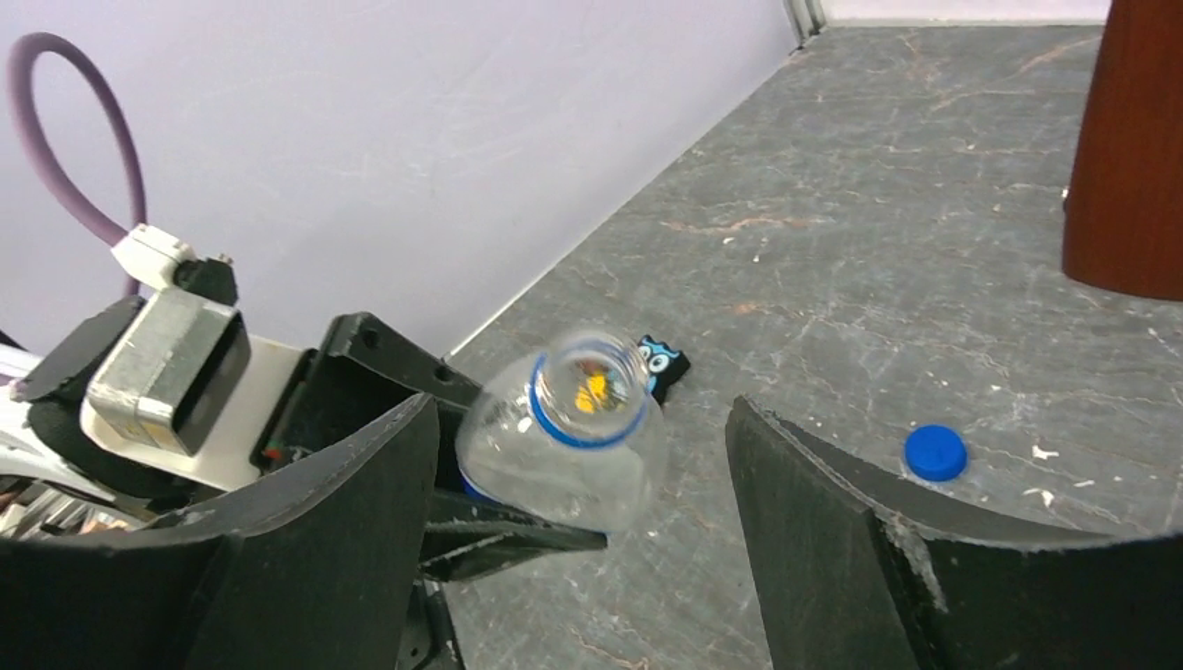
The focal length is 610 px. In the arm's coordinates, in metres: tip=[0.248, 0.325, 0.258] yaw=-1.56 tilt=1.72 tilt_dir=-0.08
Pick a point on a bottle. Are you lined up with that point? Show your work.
Bottle: pixel (593, 443)
Spot straight below the gripper: (582, 404)
Gap right in the picture ~ -0.003 m
Gap up in the picture ~ -0.003 m
Picture right, in the arm's axes = (cos(yaw), sin(yaw)) = (cos(-1.56), sin(-1.56)) = (0.011, -1.000)
Picture up, in the arm's axes = (-sin(yaw), cos(yaw)) = (1.000, 0.011)
Move = gap right * picture right + gap up * picture up = -0.003 * (0.011, -1.000) + (-0.003) * (1.000, 0.011) = (-0.003, 0.003) m
Target = tip + move = (0.248, 0.325) + (-0.003, 0.003) = (0.245, 0.328) m
Length of the move = sqrt((-0.003)**2 + 0.003**2) = 0.004 m
Lined up (within 0.02 m)? 0.004 < 0.02, so yes
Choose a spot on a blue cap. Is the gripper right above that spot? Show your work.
Blue cap: pixel (933, 447)
Spot straight below the gripper: (582, 404)
Gap right in the picture ~ 0.089 m
Gap up in the picture ~ 0.109 m (as if seen from straight overhead; perspective puts the point's pixel below the landing spot)
Picture right, in the arm's axes = (cos(yaw), sin(yaw)) = (cos(-1.56), sin(-1.56)) = (0.011, -1.000)
Picture up, in the arm's axes = (-sin(yaw), cos(yaw)) = (1.000, 0.011)
Move = gap right * picture right + gap up * picture up = 0.089 * (0.011, -1.000) + 0.109 * (1.000, 0.011) = (0.110, -0.088) m
Target = tip + move = (0.248, 0.325) + (0.110, -0.088) = (0.358, 0.237) m
Length of the move = sqrt(0.110**2 + (-0.088)**2) = 0.141 m
Lined up (within 0.02 m)? 0.141 >= 0.02, so no
